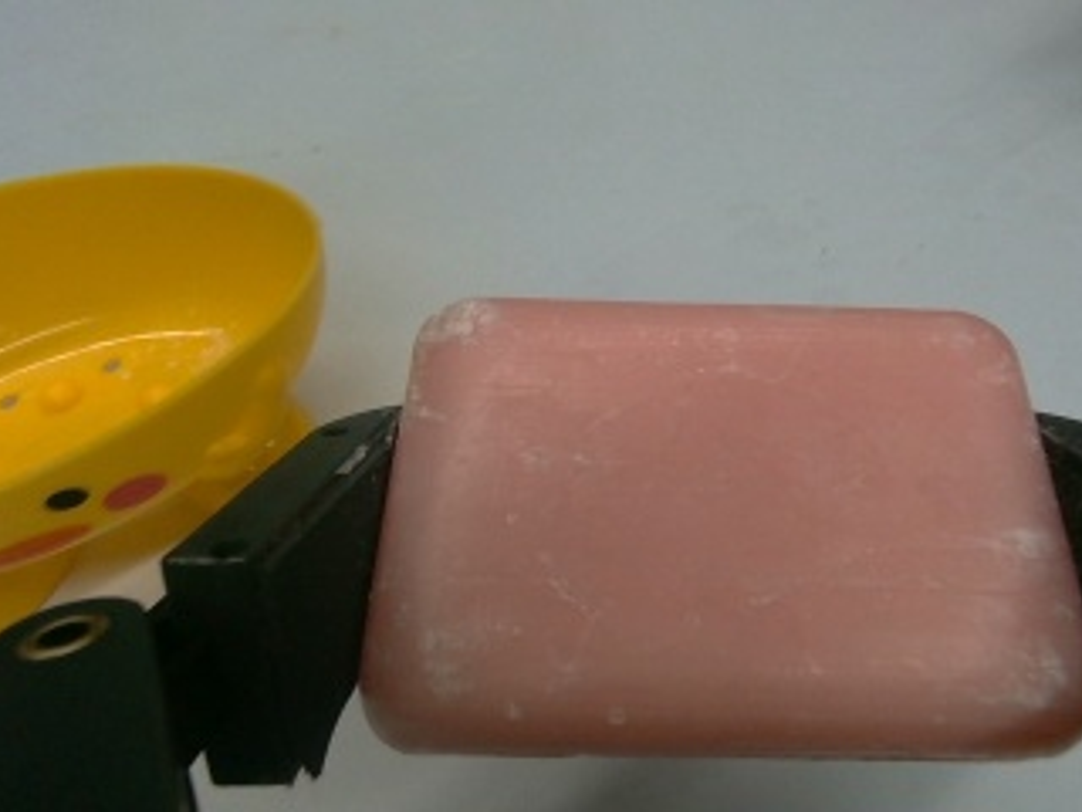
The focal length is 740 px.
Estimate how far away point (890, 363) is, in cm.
8.3
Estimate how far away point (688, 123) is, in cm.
25.2
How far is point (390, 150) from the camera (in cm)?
24.0
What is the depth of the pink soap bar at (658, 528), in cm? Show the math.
Actual size ≈ 7.0 cm
Edges: (388, 526), (1061, 533)
Size in the image = √((1061 − 388)² + (533 − 526)²) = 673 px
Distance from the camera = focal length × actual size / size in the image = 740 × 7.0 / 673 = 7.7 cm
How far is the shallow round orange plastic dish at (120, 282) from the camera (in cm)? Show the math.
Actual size ≈ 8.6 cm
Edges: (120, 167), (120, 563)
Size in the image = 563 − 167 = 396 px
Distance from the camera = focal length × actual size / size in the image = 740 × 8.6 / 396 = 16.1 cm
